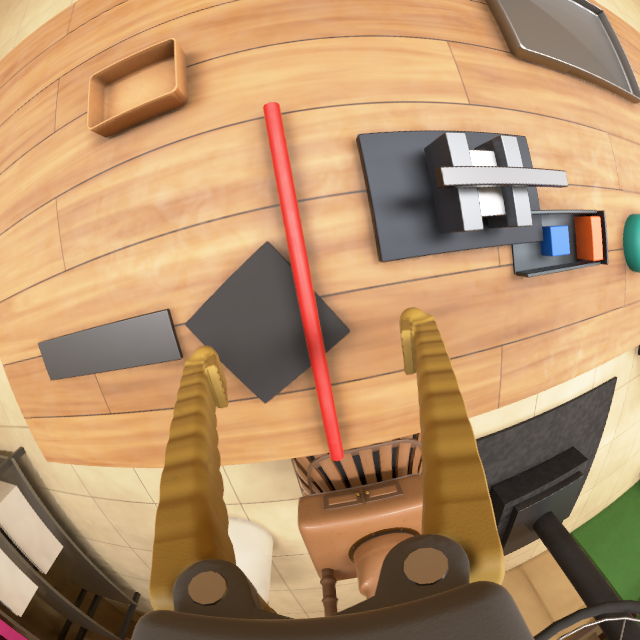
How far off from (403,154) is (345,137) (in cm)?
7.4

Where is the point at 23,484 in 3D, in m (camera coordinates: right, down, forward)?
(-2.260, 1.254, 1.238)

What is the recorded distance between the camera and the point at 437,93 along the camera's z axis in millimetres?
310

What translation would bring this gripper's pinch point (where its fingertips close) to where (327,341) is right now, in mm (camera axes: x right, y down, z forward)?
(17, 2, 139)

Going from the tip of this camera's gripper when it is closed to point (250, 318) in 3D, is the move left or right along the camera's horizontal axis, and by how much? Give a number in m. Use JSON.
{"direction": "left", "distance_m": 0.077}

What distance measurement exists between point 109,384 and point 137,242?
0.226 m

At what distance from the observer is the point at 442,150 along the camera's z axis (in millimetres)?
271

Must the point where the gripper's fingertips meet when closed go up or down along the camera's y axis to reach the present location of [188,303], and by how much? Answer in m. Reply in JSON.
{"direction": "up", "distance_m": 0.046}

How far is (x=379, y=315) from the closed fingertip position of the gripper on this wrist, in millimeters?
171

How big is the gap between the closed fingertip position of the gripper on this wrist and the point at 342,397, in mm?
194

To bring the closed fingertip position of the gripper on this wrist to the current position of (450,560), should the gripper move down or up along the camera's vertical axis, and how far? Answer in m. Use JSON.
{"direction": "down", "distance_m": 0.023}

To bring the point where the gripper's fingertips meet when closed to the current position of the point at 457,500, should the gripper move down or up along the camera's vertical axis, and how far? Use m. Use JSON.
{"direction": "down", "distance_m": 0.021}

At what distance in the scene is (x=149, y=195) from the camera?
0.327m

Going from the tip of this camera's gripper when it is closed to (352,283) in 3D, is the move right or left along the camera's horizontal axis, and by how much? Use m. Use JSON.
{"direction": "right", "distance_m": 0.047}

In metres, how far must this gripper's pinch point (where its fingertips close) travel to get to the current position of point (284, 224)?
0.163

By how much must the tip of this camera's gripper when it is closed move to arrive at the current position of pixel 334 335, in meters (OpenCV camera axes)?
(0.025, -0.005, 0.138)

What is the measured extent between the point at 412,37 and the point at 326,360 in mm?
482

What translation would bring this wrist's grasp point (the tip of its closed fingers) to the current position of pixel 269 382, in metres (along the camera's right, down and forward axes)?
(-0.058, 0.056, 0.148)

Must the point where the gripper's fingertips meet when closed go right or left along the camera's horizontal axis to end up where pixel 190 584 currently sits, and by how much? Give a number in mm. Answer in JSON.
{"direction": "left", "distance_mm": 20}

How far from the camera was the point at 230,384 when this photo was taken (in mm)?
392
